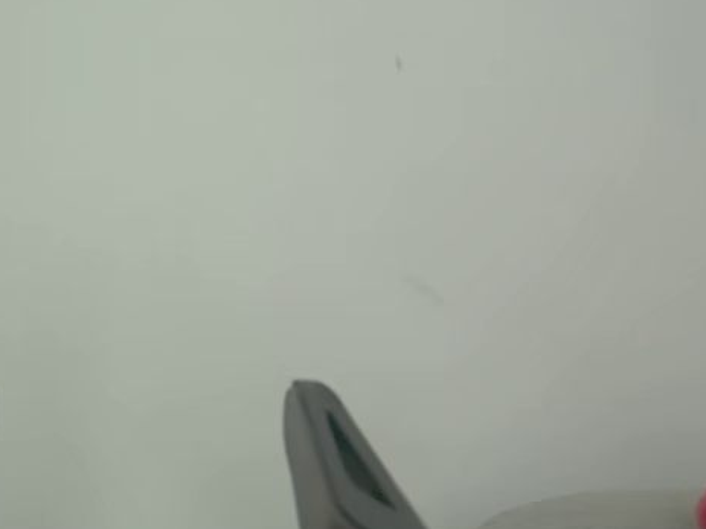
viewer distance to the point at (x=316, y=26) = 21.4 in
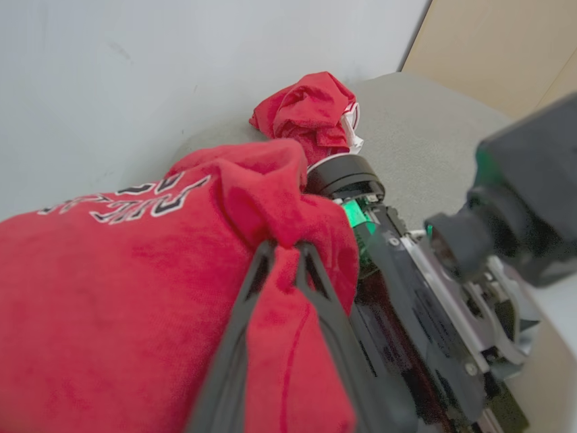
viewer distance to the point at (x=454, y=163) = 25.7 in
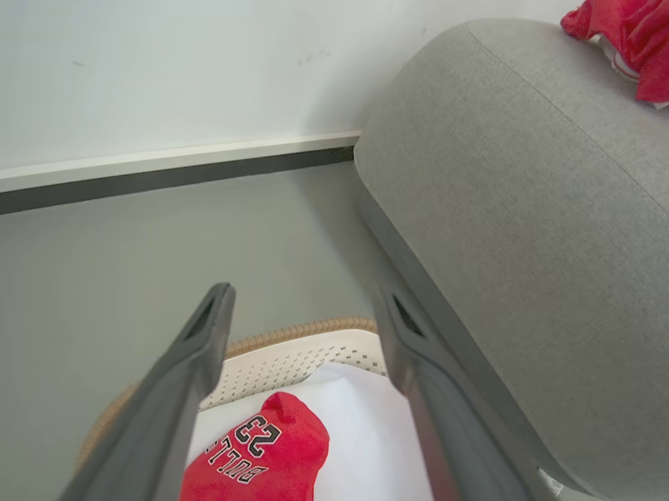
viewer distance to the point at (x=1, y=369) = 12.0 in
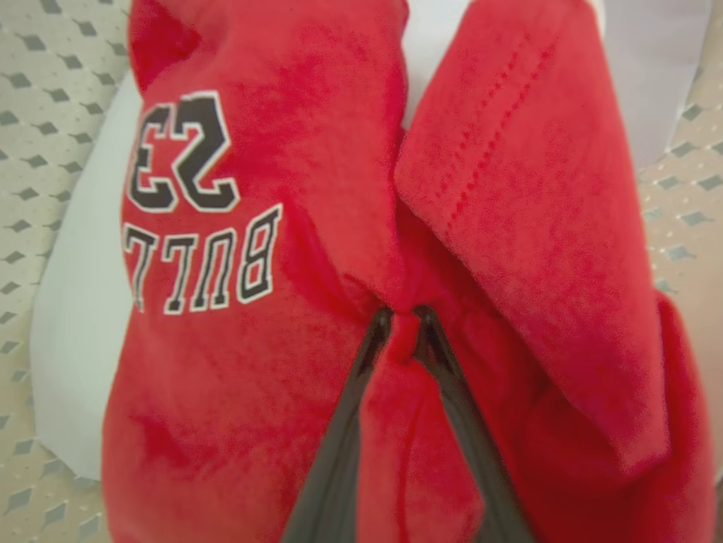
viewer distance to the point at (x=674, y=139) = 4.7 in
